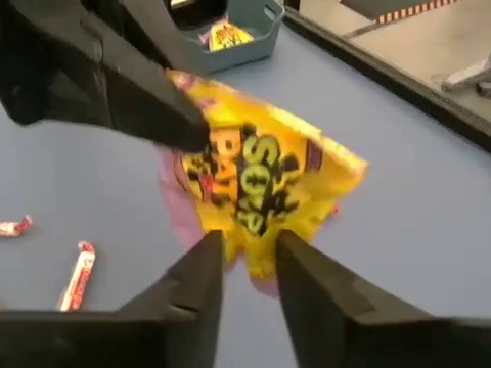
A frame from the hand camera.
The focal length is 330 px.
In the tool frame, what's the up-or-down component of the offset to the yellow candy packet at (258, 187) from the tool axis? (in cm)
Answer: Up: 2 cm.
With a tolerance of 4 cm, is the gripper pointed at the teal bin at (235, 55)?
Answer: No.
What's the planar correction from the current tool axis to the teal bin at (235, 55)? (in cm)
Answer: Right: 1 cm and up: 6 cm.
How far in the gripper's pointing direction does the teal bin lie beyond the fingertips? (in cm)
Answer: 37 cm.
